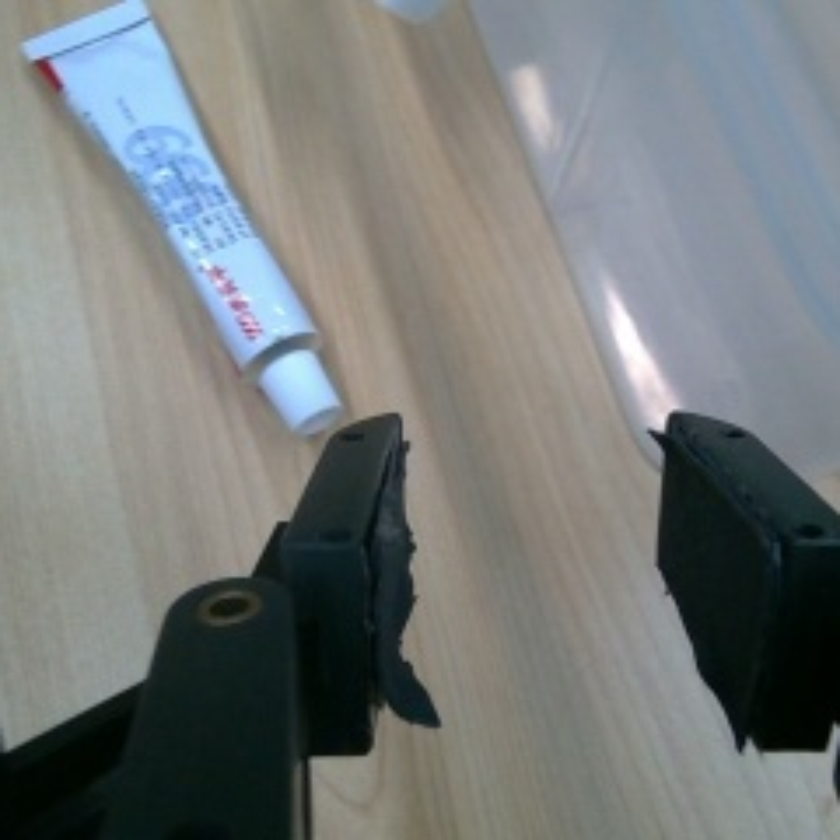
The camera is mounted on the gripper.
(1) Suppose a light puff of air blows the white printed tube slightly toward the camera's right. Do the white printed tube and the lid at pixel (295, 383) end up further apart or closer together?
Solution: closer together
(2) If the picture were gradually cropped from its left side, which of the lid or the white printed tube would survive longer?
Solution: the lid
